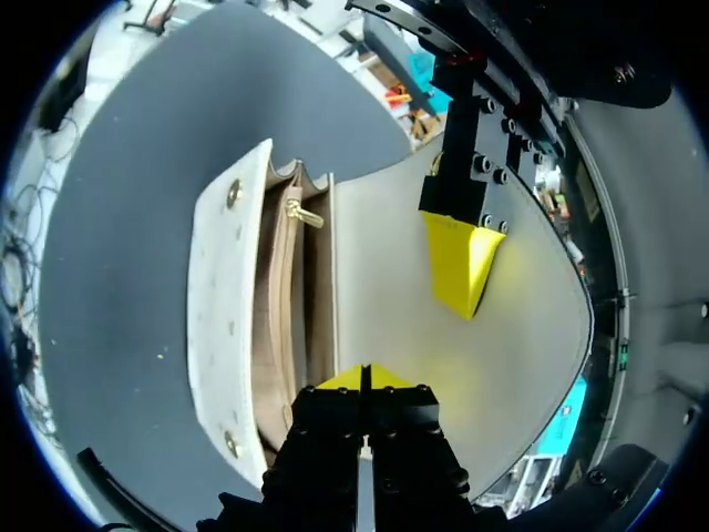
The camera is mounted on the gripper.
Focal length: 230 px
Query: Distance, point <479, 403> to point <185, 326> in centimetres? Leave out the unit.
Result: 23.5
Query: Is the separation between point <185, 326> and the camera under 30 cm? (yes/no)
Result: Yes
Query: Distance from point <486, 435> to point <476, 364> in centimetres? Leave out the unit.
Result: 3.3
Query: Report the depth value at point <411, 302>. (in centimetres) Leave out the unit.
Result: 11.0
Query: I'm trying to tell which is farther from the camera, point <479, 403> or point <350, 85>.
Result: point <350, 85>
